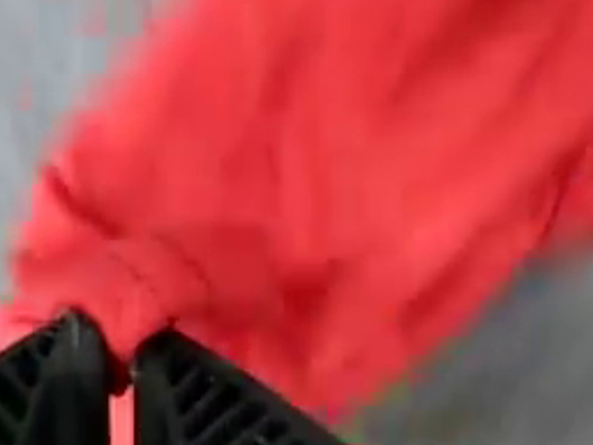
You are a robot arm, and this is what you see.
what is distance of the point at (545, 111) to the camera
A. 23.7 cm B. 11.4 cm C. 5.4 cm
A

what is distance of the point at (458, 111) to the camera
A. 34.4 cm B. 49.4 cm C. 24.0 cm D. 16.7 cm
C

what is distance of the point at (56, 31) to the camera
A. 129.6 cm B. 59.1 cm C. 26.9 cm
C

